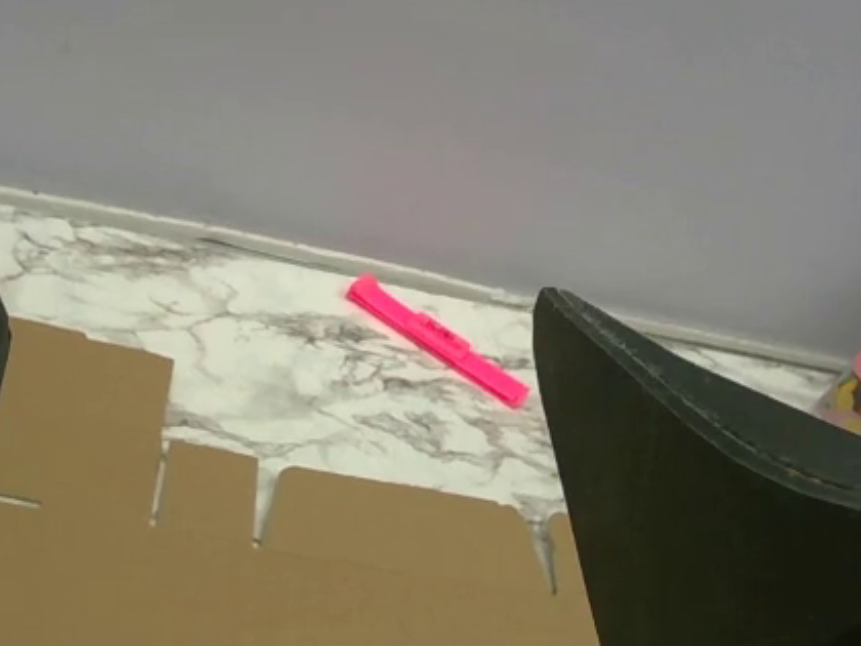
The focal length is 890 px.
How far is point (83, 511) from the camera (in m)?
0.481
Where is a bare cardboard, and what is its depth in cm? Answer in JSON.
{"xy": [117, 581], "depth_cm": 45.3}
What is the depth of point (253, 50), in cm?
67.0
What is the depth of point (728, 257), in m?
0.813
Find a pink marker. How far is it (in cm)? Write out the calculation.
Location: (370, 298)
Endpoints: (352, 282), (524, 398)
Size in the image = sqrt((524 - 352)**2 + (398 - 282)**2) = 207 px
Actual size ~ 16.0 cm
Depth = focal length * actual size / size in the image = 890 * 16.0 / 207 = 68.8 cm
